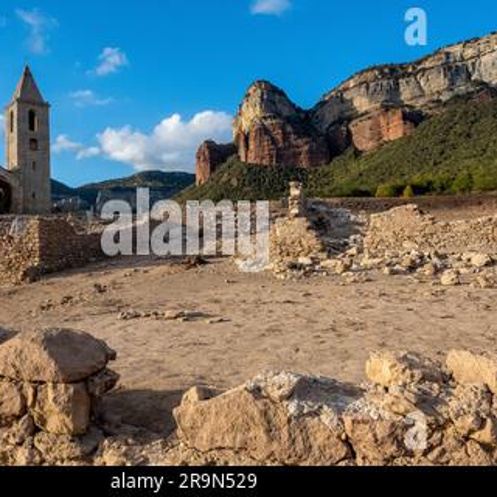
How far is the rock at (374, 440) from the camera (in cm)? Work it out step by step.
Endpoints: (345, 429), (405, 429)
Actual size ~ 35.6 cm
Apparent size = 405 - 345 = 60 px
Focal length ~ 520 px
Depth = focal length * actual size / apparent size = 520 * 35.6 / 60 = 308.5 cm
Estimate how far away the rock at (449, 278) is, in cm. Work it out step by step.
Endpoints: (439, 278), (459, 278)
Actual size ~ 37.0 cm
Apparent size = 459 - 439 = 20 px
Depth = focal length * actual size / apparent size = 520 * 37.0 / 20 = 962.0 cm
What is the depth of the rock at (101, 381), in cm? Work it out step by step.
Endpoints: (88, 390), (120, 375)
Actual size ~ 25.4 cm
Apparent size = sqrt((120 - 88)**2 + (390 - 375)**2) = 35 px
Depth = focal length * actual size / apparent size = 520 * 25.4 / 35 = 377.4 cm
